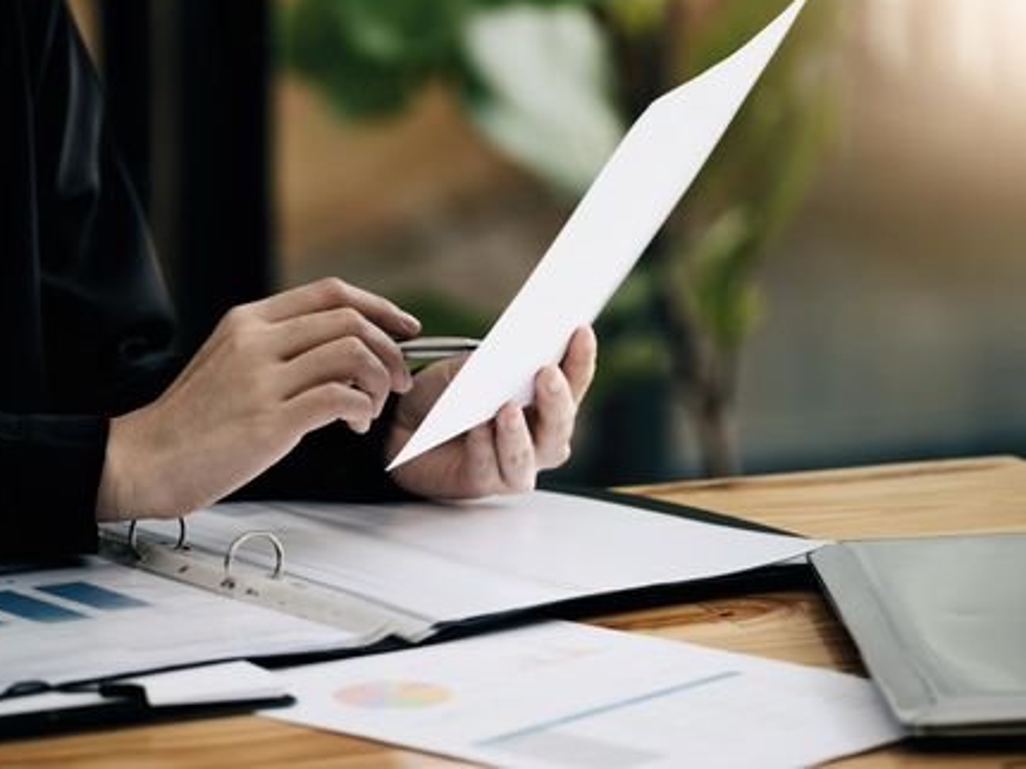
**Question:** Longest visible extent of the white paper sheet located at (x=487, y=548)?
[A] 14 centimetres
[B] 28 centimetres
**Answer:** B

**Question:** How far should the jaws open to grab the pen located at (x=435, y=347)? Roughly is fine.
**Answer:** 1 centimetre.

